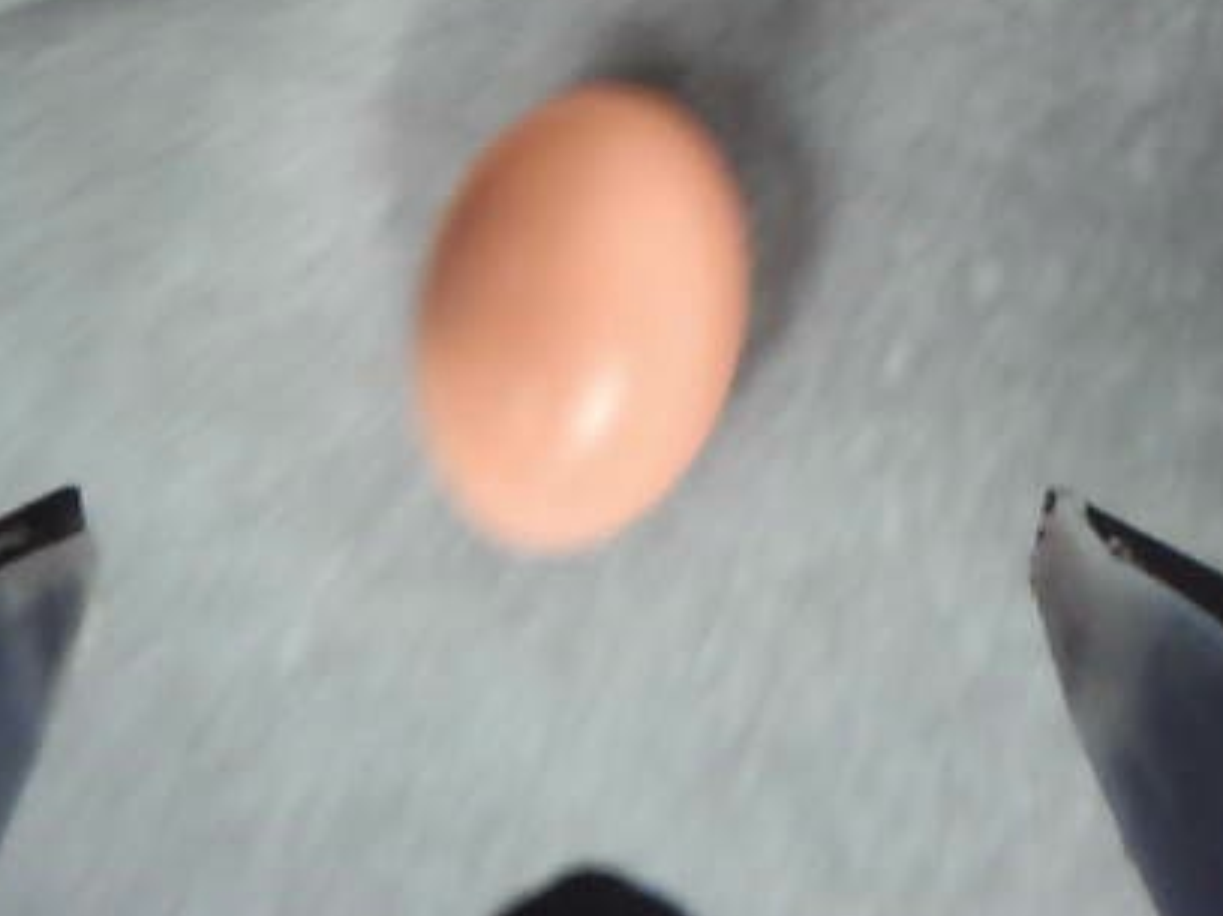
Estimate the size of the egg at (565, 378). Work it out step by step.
Actual size ≈ 6.2 cm
Endpoints: (522, 552), (638, 88)
Size in pixels = √((638 - 522)² + (552 - 88)²) = 478 px
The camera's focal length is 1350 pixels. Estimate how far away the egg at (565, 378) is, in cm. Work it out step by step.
Distance = focal length · actual size / size in pixels = 1350 · 6.2 / 478 = 17.5 cm
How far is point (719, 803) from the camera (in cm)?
20.1
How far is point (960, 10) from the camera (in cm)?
19.2
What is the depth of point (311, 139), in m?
0.205
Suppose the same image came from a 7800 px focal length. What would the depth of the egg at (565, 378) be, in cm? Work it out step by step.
Distance = focal length · actual size / size in pixels = 7800 · 6.2 / 478 = 101.2 cm
